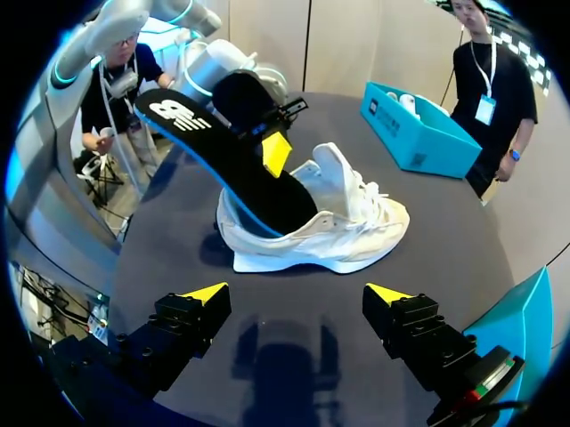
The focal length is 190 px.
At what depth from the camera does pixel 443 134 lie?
0.321 metres

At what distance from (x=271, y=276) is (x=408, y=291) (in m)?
0.218

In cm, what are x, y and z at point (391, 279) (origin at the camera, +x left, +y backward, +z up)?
(-14.8, -25.8, -9.6)

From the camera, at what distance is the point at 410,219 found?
13.01 inches

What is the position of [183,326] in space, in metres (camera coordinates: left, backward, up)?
(0.049, -0.061, -0.047)

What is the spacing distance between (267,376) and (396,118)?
0.607 m

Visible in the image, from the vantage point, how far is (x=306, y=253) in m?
0.217

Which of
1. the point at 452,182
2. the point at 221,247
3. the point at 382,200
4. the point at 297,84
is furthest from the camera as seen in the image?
the point at 297,84

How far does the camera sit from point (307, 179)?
0.756 ft

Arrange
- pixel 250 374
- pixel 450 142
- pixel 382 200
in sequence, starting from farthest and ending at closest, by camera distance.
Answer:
pixel 450 142 → pixel 382 200 → pixel 250 374

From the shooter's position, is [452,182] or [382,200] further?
[452,182]

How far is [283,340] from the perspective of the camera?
8.07 inches

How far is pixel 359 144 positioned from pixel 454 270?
399 mm

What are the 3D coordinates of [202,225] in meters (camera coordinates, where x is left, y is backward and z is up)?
(0.166, -0.298, -0.012)

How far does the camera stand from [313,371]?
180 millimetres

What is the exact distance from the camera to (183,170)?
382 millimetres

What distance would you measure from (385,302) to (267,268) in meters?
0.192

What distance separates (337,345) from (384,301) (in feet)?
0.561

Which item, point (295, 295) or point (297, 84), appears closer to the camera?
point (295, 295)

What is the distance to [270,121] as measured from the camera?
20.4 centimetres

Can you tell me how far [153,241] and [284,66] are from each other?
164.7 cm

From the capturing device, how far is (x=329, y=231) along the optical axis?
20.0 cm
